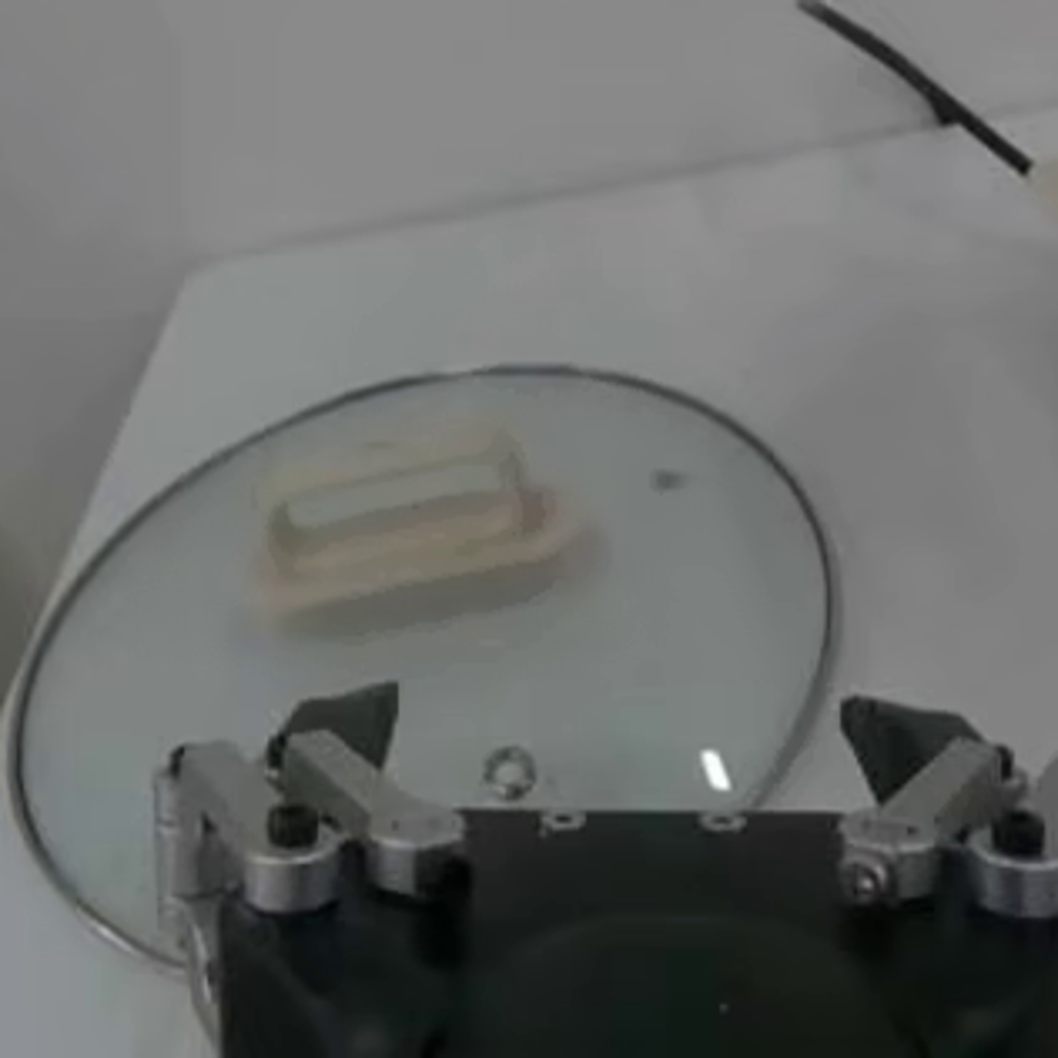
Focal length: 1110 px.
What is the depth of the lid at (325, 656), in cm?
37.6
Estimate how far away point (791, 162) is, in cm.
64.3
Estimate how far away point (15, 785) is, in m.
0.345
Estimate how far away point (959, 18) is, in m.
0.614
